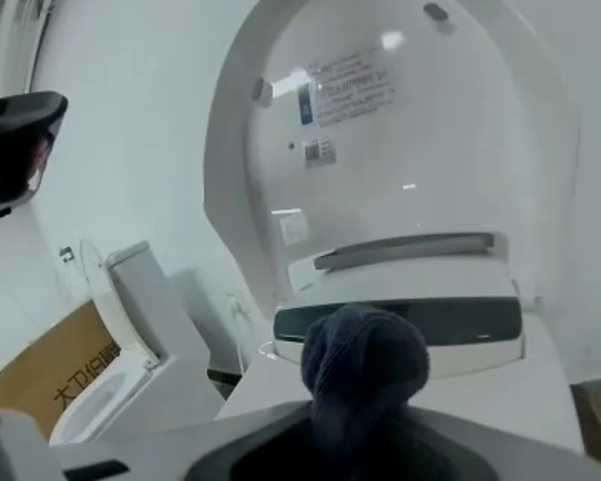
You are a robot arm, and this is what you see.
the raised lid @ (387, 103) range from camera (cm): 24.4
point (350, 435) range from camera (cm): 6.9
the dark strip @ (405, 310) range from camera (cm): 21.8
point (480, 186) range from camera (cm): 20.6
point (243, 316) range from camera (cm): 73.2
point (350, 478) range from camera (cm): 6.2
